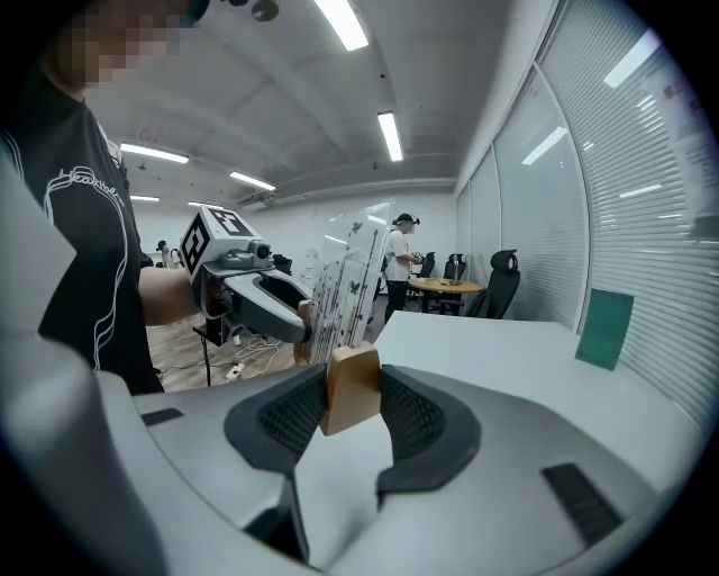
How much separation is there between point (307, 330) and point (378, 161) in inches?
168.94

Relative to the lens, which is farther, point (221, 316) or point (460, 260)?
point (460, 260)

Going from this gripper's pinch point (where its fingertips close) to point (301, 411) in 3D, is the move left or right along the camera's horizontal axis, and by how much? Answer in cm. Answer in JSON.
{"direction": "left", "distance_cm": 2.4}

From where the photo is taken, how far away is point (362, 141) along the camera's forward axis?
3.097 meters

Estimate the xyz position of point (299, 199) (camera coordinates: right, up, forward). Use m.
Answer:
(-1.801, 2.608, 4.762)

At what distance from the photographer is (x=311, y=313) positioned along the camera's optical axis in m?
0.140

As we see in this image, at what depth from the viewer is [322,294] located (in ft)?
0.420

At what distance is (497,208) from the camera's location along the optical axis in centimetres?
150.1

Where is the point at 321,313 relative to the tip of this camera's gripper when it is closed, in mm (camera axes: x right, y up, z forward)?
(-20, 31, 19)

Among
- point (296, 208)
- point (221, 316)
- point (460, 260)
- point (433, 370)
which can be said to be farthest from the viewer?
point (296, 208)

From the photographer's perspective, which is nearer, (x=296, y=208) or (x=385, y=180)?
(x=385, y=180)

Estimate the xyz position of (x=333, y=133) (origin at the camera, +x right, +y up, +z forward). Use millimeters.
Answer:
(-517, 3156, 2834)

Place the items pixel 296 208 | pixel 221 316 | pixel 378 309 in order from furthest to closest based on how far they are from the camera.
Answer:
pixel 296 208
pixel 378 309
pixel 221 316

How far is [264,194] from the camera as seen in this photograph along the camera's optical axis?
4577mm

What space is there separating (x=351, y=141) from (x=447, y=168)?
2.289 m

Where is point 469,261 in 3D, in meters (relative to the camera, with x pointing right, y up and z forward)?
(1.940, 0.397, 2.639)

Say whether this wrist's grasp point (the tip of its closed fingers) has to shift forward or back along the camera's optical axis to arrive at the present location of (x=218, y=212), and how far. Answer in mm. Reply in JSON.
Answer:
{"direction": "forward", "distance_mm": 57}

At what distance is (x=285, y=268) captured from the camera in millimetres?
4535

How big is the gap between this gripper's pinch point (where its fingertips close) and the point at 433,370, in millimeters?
464

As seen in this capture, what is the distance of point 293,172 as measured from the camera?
430.1 centimetres

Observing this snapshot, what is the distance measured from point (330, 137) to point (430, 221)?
9.785 feet

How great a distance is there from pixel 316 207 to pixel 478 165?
4.187 meters

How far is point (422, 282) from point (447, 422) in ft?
7.685

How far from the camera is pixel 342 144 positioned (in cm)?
322.0

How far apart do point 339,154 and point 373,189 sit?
125.0 centimetres

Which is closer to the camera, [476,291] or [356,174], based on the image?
[476,291]

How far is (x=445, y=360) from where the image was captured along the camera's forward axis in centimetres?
49.5
